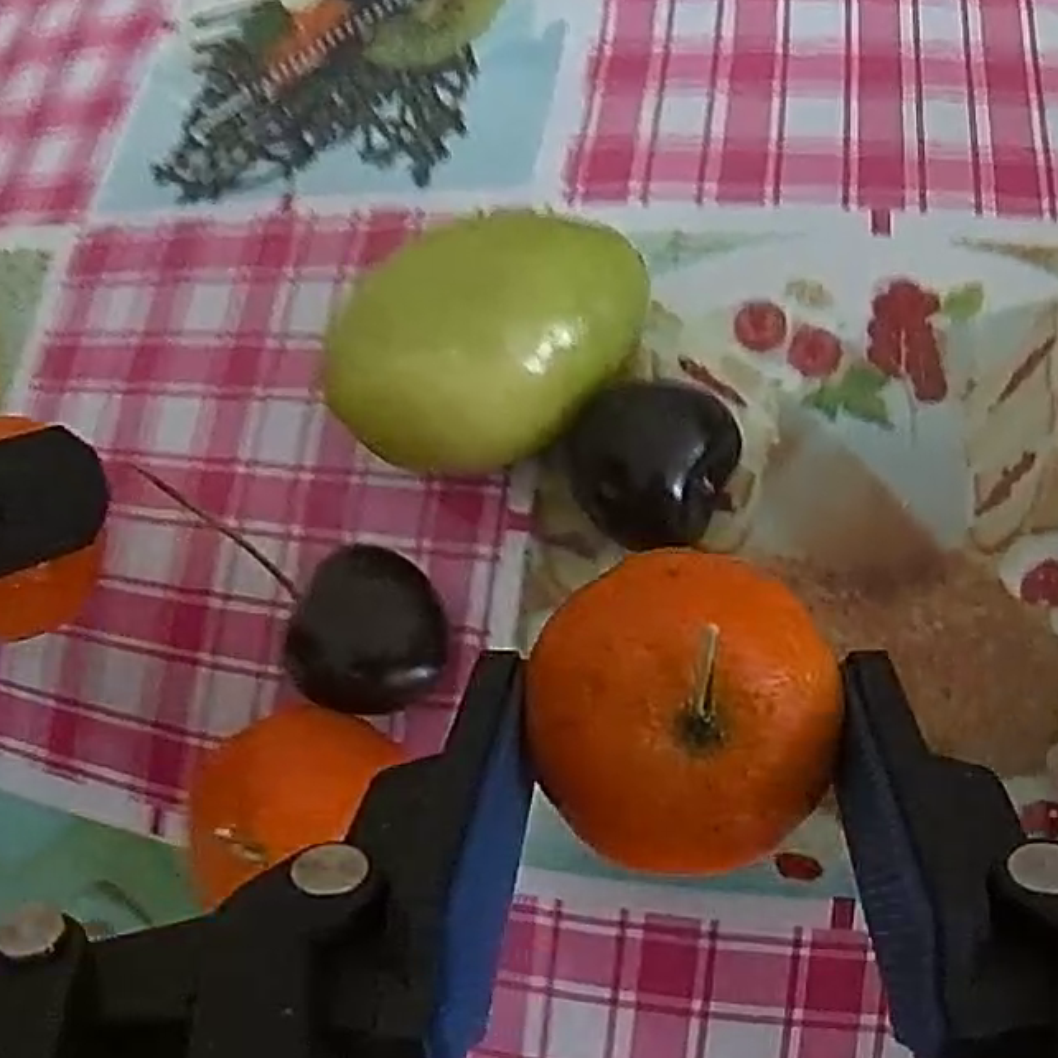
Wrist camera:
### Width across the dark cherry @ <655, 452>, please. Answer in centimetres.
2.6

### Compute the depth of the dark cherry @ <655, 452> in camera coordinates. Answer in centimetres.
15.3

